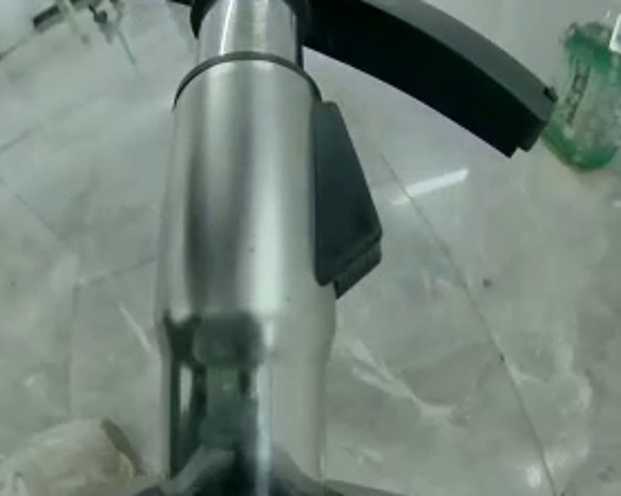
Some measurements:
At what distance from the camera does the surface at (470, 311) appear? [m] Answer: That's 0.290 metres.
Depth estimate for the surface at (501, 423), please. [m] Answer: The surface at (501, 423) sits about 0.232 metres away.
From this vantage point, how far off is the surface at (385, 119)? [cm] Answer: The camera is 46.6 centimetres from the surface at (385, 119).
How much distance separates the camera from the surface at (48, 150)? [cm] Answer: It's 62.1 centimetres away.
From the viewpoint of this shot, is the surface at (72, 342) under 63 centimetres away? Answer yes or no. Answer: Yes
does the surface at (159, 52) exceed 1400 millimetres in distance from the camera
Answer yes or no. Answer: No
